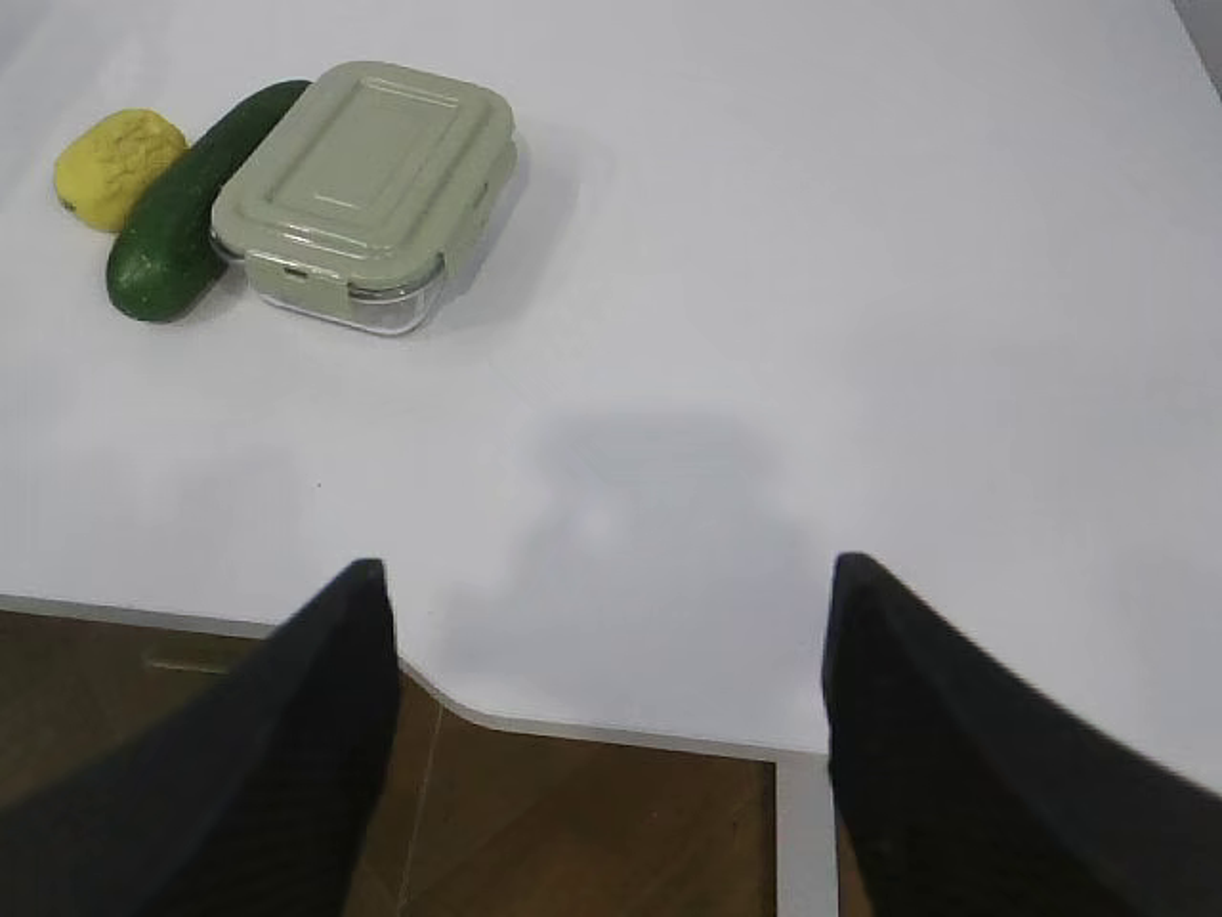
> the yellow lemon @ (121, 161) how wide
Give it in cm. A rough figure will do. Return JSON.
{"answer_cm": 4}
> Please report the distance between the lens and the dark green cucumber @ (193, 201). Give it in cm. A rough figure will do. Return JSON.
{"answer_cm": 41}
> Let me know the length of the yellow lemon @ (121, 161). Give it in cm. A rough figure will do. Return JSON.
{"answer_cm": 6}
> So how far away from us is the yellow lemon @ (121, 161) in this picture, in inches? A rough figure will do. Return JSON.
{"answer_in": 17}
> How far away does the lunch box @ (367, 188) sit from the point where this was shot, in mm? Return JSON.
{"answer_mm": 397}
